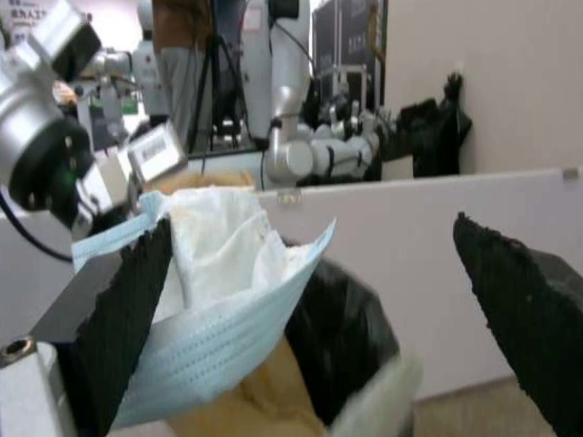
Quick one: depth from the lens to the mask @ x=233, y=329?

around 11.6 centimeters

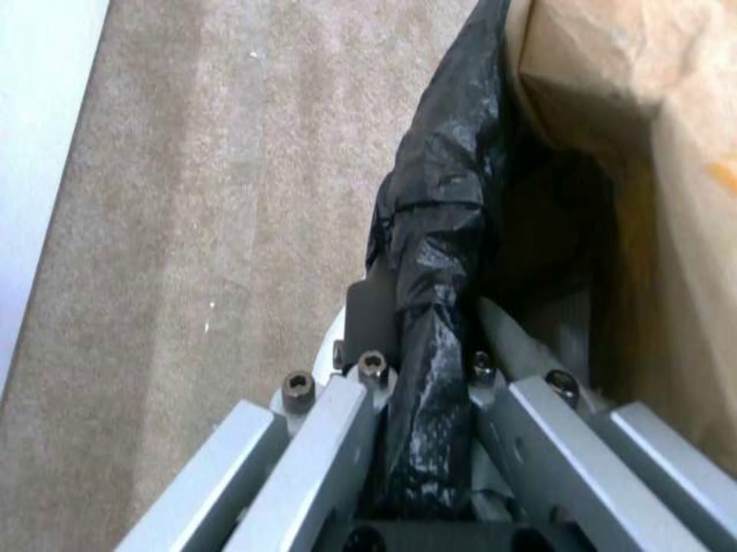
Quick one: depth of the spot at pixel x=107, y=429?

around 41.7 centimeters

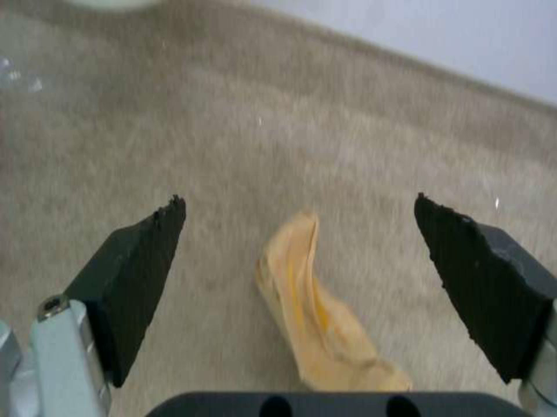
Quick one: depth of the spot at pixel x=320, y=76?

around 50.1 centimeters

